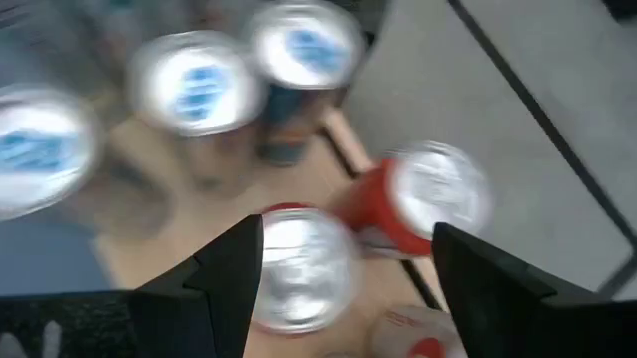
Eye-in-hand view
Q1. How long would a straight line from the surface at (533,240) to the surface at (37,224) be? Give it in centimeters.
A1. Estimated: 151.5 cm.

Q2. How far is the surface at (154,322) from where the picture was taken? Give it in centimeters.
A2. Close to 4.5 cm.

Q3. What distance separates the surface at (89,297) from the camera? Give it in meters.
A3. Close to 0.036 m.

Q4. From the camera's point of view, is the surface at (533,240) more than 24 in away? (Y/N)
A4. Y

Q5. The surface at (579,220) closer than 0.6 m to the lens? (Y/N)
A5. N

